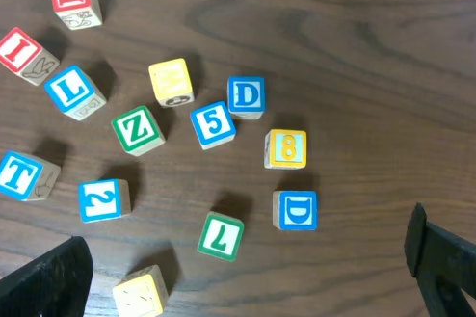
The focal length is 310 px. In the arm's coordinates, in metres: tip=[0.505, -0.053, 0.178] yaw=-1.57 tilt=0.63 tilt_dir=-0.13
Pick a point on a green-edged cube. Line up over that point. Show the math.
Green-edged cube: pixel (224, 228)
Spot straight below the gripper: (222, 224)
Gap right in the image ~ 0.001 m
Gap up in the image ~ -0.003 m
Image right, in the arm's axes = (cos(yaw), sin(yaw)) = (cos(-1.57), sin(-1.57)) = (0.001, -1.000)
Image up, in the arm's axes = (-sin(yaw), cos(yaw)) = (1.000, 0.001)
Move = gap right * image right + gap up * image up = 0.001 * (0.001, -1.000) + (-0.003) * (1.000, 0.001) = (-0.003, -0.001) m
Target = tip + move = (0.505, -0.053) + (-0.003, -0.001) = (0.502, -0.054) m
Distance to move = sqrt((-0.003)**2 + (-0.001)**2) = 0.003 m
Lined up already (within 0.02 m)? 0.003 < 0.02, so yes
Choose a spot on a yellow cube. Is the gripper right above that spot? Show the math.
Yellow cube: pixel (172, 89)
Spot straight below the gripper: (222, 224)
Gap right in the image ~ -0.044 m
Gap up in the image ~ 0.109 m
Image right, in the arm's axes = (cos(yaw), sin(yaw)) = (cos(-1.57), sin(-1.57)) = (0.001, -1.000)
Image up, in the arm's axes = (-sin(yaw), cos(yaw)) = (1.000, 0.001)
Move = gap right * image right + gap up * image up = -0.044 * (0.001, -1.000) + 0.109 * (1.000, 0.001) = (0.109, 0.044) m
Target = tip + move = (0.505, -0.053) + (0.109, 0.044) = (0.614, -0.009) m
Distance to move = sqrt(0.109**2 + 0.044**2) = 0.118 m
Lined up (within 0.02 m)? 0.118 >= 0.02, so no
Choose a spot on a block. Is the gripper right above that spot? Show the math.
Block: pixel (18, 52)
Spot straight below the gripper: (222, 224)
Gap right in the image ~ -0.168 m
Gap up in the image ~ 0.133 m
Image right, in the arm's axes = (cos(yaw), sin(yaw)) = (cos(-1.57), sin(-1.57)) = (0.001, -1.000)
Image up, in the arm's axes = (-sin(yaw), cos(yaw)) = (1.000, 0.001)
Move = gap right * image right + gap up * image up = -0.168 * (0.001, -1.000) + 0.133 * (1.000, 0.001) = (0.133, 0.168) m
Target = tip + move = (0.505, -0.053) + (0.133, 0.168) = (0.638, 0.115) m
Distance to move = sqrt(0.133**2 + 0.168**2) = 0.214 m
Lined up (within 0.02 m)? 0.214 >= 0.02, so no
